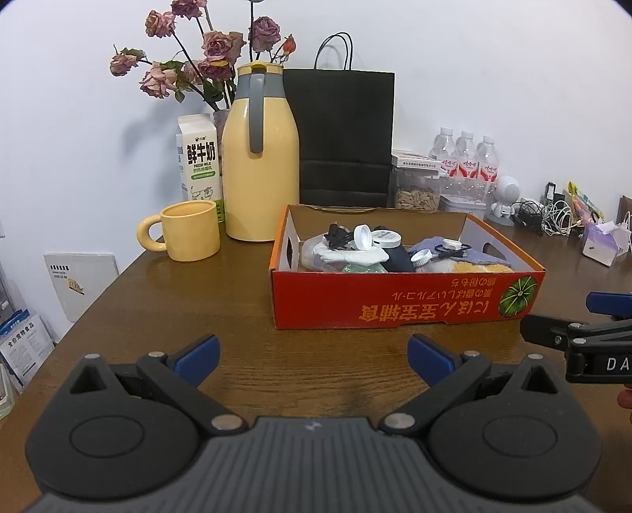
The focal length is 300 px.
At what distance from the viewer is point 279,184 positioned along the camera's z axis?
0.473m

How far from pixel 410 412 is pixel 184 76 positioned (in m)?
0.674

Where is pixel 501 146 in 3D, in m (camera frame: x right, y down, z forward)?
(0.515, -0.323, 0.648)

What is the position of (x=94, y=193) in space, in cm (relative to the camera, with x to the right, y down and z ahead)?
(-68.1, -21.8, 71.4)

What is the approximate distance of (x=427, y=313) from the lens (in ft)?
0.966

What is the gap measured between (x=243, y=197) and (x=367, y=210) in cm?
20.5

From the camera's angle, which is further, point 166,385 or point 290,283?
point 290,283

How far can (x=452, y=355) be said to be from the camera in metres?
0.099

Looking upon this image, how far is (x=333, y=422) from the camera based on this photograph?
0.060m

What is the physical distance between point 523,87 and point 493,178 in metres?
0.314

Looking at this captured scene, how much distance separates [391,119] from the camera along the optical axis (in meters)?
0.531

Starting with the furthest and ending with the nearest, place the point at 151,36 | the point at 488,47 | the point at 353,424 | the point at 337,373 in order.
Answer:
1. the point at 488,47
2. the point at 151,36
3. the point at 337,373
4. the point at 353,424

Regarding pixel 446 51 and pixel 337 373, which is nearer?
pixel 337 373

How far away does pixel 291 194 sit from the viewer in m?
0.498

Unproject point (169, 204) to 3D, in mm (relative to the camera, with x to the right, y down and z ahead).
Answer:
(-397, -162, 733)

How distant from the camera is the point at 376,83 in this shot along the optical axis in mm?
503

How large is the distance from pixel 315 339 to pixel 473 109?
708 mm

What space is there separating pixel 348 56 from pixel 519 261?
57.9cm

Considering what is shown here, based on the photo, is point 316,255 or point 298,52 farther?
point 298,52

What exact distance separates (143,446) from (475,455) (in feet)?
0.222

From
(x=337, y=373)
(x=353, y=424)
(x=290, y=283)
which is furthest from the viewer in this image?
(x=290, y=283)

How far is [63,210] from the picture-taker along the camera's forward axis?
73.1cm

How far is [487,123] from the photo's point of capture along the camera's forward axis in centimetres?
62.2
